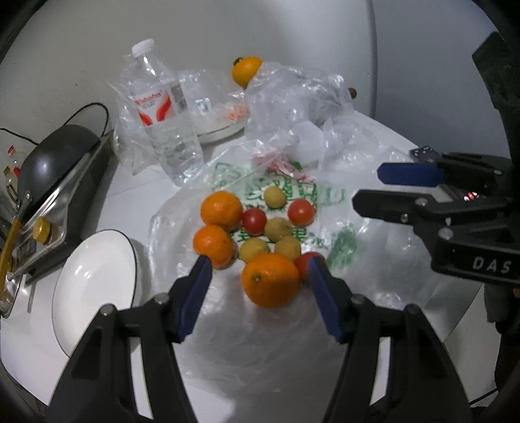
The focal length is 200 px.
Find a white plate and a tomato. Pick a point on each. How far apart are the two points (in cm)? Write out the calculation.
White plate: at (100, 273), depth ≈ 19.1 cm
Tomato: at (253, 218), depth ≈ 19.8 cm
Offset across the image ≈ 21.7 cm
Depth offset = 19.8 − 19.1 = 0.7 cm
Straight-line distance = √(offset across the image² + depth offset²) = √(21.7² + 0.7²) = 21.7 cm
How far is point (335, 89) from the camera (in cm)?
20.5
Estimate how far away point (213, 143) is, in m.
0.37
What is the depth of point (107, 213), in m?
0.29
